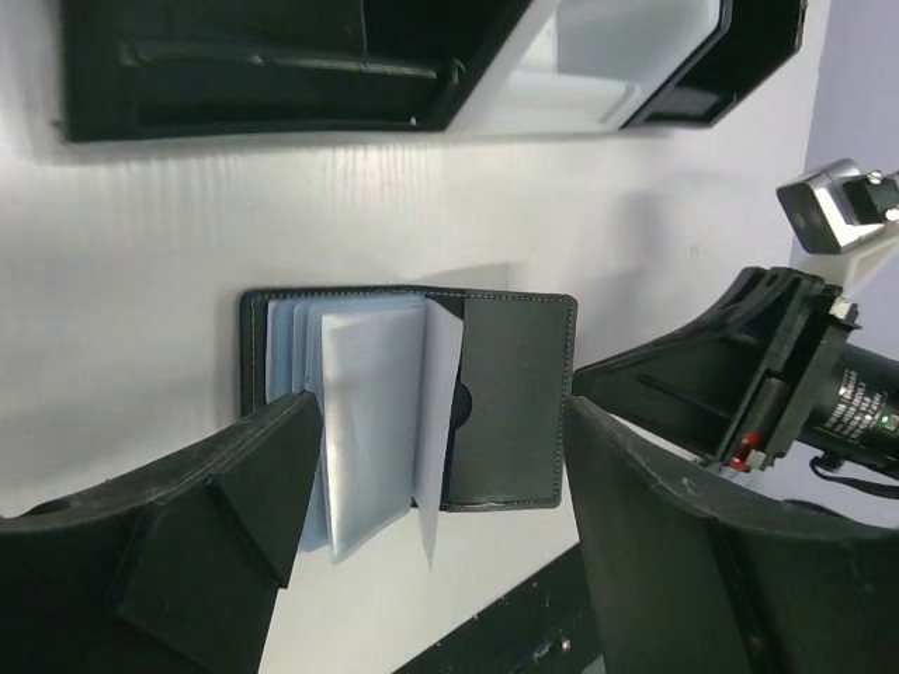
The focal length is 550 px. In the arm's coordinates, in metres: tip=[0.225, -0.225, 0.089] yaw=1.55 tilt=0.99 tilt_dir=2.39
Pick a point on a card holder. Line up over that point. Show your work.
Card holder: pixel (500, 459)
Where the gripper would land: (305, 356)
Offset right in the picture ≈ 0.083 m
Offset up in the picture ≈ -0.059 m
Picture right, in the arm's axes = (cos(yaw), sin(yaw)) = (cos(1.55), sin(1.55)) = (0.021, 1.000)
Picture up, in the arm's axes = (-sin(yaw), cos(yaw)) = (-1.000, 0.021)
Move = offset right × picture right + offset up × picture up = 0.083 × (0.021, 1.000) + (-0.059) × (-1.000, 0.021) = (0.061, 0.082) m
New position = tip + move = (0.225, -0.225) + (0.061, 0.082) = (0.286, -0.143) m
Length of the move = √(0.061² + 0.082²) = 0.102 m
Lined up before the move (within 0.02 m)? 0.102 ≥ 0.02, so no
